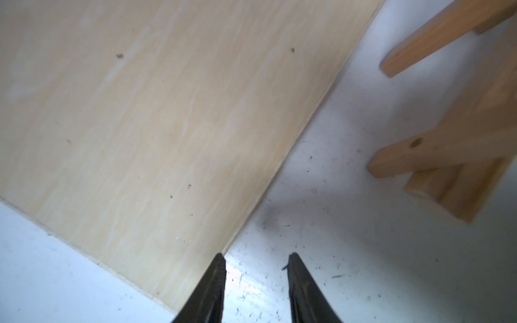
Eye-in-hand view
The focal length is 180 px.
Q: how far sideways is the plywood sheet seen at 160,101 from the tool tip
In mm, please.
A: 70 mm to the left, roughly.
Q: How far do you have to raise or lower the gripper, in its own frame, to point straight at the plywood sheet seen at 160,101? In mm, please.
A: The gripper should go 65 mm up.
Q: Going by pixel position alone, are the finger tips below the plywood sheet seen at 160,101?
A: Yes.
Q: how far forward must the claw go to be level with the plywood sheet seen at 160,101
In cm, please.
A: 7 cm from the fingertips.
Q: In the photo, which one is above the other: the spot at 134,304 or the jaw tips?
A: The jaw tips appear above the spot at 134,304 in the photo.
